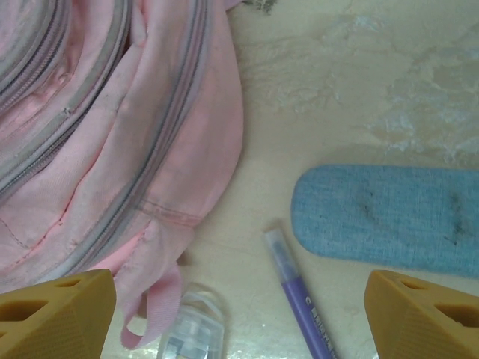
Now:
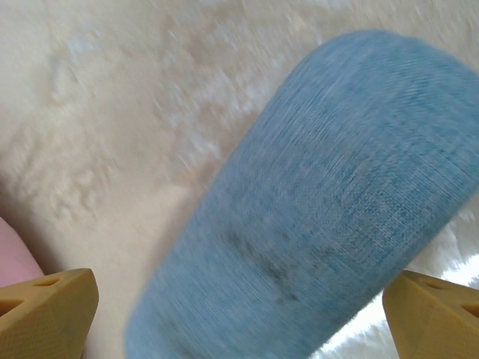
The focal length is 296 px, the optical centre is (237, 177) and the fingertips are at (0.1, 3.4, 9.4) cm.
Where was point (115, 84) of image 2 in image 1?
[373, 57]
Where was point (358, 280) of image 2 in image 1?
out of view
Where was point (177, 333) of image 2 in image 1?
[370, 198]
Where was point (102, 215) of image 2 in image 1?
[303, 121]
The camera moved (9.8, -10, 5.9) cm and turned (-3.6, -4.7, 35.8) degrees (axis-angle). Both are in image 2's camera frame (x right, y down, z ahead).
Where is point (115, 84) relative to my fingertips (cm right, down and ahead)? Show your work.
Same point in image 1: (373, 57)
Lens distortion: small
Without the rotation = (373, 57) rotated by (3.6, 4.7, -35.8) degrees = (297, -37)
Shift in x = 297 - 115 = 182 px
Pixels from centre = 297 - 237 = 60 px
Depth = (focal length × move right - pixels from centre × move ahead) / shift = (296 × 9.8 - 60 × 5.9) / 182 = (2900.8 - 354) / 182 = 2546.8 / 182 = 14.0 cm
Right of the camera = (x - centre x) × depth / focal length = (115 - 237) × 14.0 / 296 = -5.8 cm
Down from the camera = (y - centre y) × depth / focal length = (84 - 177) × 14.0 / 296 = -4.4 cm
From the fingertips = (right, down, depth) - fingertips = (-5.8, -4.4, 14.0) - (0.1, 3.4, 9.4) = (-5.9, -7.8, 4.6) cm
Would closing now pinch that exact spot? no
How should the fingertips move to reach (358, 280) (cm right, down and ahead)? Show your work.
Same point in image 1: out of view, so can't triangulate
Estimated depth ≈ 8.1 cm
Right of the camera = (x - centre x) × depth / focal length = (358 - 237) × 8.1 / 296 = 3.3 cm
Down from the camera = (y - centre y) × depth / focal length = (280 - 177) × 8.1 / 296 = 2.8 cm
From the fingertips = (right, down, depth) - fingertips = (3.3, 2.8, 8.1) - (0.1, 3.4, 9.4) = (3.2, -0.6, -1.3) cm
Would closing now pinch that exact spot? maybe
